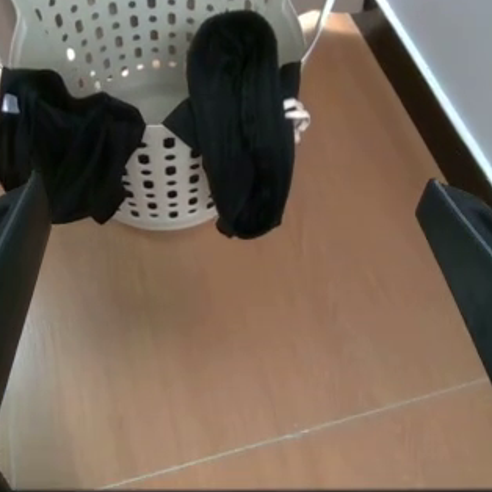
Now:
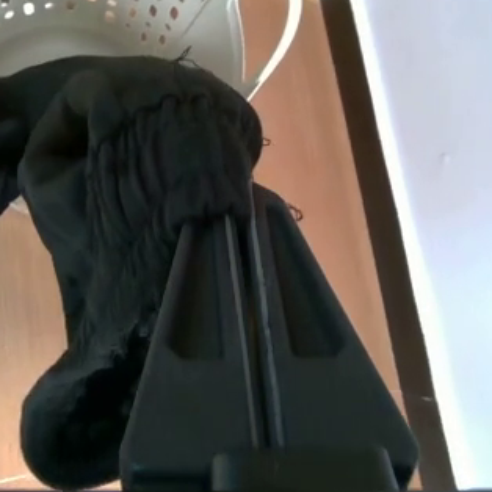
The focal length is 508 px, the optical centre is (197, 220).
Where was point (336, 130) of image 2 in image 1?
[405, 133]
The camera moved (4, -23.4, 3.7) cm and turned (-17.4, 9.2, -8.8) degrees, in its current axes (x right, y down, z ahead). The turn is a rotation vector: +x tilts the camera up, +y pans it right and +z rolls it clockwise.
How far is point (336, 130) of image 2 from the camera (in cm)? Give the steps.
Same point in image 1: (405, 133)
Lens distortion: small
Without the rotation = (405, 133) rotated by (17.4, -9.2, 8.8) degrees = (352, 0)
Parallax in y = 0 - 130 = -130 px
Pixels from centre = 0 - 220 = -220 px
Depth = (focal length * move down - pixels from centre * move ahead) / parallax = (508 * (-23.4) - (-220) * 3.7) / (-130) = (-11887.2 - (-814)) / (-130) = -11073.2 / (-130) = 85.2 cm
